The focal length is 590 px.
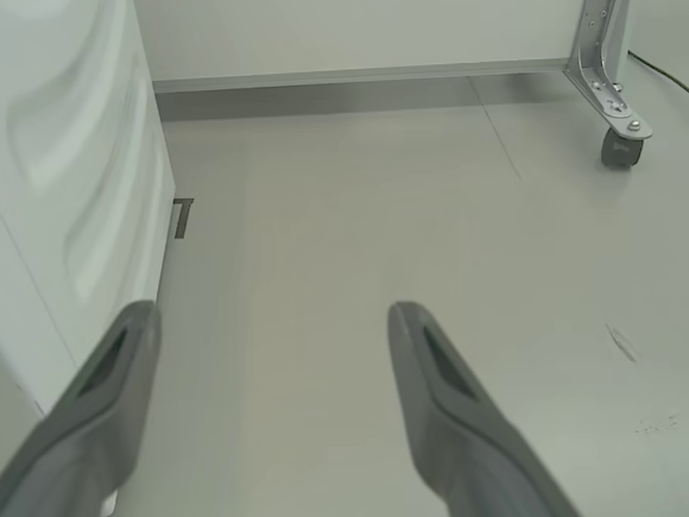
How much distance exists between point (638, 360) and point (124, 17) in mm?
618

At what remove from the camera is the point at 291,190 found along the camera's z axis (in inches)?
32.40

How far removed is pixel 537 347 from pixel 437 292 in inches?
4.64

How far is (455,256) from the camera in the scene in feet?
2.351

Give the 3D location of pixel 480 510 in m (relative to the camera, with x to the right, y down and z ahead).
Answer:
(0.018, 0.033, 0.077)

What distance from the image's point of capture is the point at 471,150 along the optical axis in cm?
89.4

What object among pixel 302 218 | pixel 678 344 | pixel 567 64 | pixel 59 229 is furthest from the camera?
pixel 567 64

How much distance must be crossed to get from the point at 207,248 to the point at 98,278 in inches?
11.28

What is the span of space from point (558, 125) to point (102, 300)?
29.58 inches

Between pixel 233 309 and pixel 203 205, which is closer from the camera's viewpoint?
pixel 233 309

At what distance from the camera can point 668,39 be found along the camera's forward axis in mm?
1184

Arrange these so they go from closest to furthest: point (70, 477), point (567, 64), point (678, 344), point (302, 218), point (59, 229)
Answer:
point (70, 477) → point (59, 229) → point (678, 344) → point (302, 218) → point (567, 64)

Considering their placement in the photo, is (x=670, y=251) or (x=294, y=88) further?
(x=294, y=88)

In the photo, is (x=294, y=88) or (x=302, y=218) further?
(x=294, y=88)

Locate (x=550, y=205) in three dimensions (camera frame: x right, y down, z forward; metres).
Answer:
(0.255, -0.066, 0.793)

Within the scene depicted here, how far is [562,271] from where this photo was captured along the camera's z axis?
69.9 centimetres

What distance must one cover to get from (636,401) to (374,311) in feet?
0.842

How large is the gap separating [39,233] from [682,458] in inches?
21.25

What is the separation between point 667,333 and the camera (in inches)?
24.85

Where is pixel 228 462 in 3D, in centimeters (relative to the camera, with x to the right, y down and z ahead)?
(-10.4, 18.3, 49.7)

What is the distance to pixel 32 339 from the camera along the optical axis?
313mm

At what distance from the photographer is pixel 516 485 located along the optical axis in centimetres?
7.8

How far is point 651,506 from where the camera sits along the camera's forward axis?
48.6 centimetres
